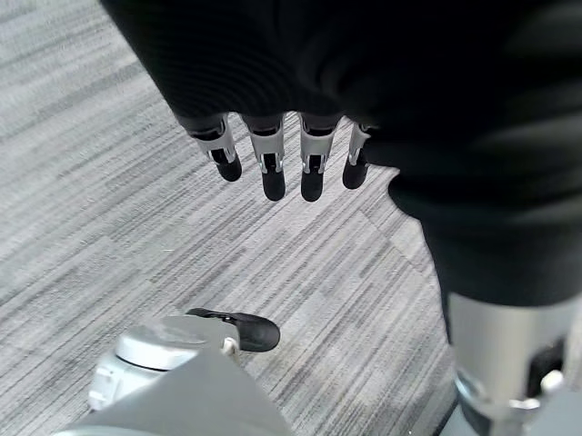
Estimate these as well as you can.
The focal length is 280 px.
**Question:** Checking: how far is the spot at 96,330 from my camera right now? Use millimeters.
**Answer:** 472

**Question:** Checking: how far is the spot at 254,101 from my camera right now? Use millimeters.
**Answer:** 81

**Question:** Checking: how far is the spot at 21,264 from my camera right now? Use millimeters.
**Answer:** 465

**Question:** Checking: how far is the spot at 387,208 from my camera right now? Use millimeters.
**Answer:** 628

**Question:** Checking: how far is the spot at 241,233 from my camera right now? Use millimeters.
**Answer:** 543

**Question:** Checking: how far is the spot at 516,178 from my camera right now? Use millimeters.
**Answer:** 55

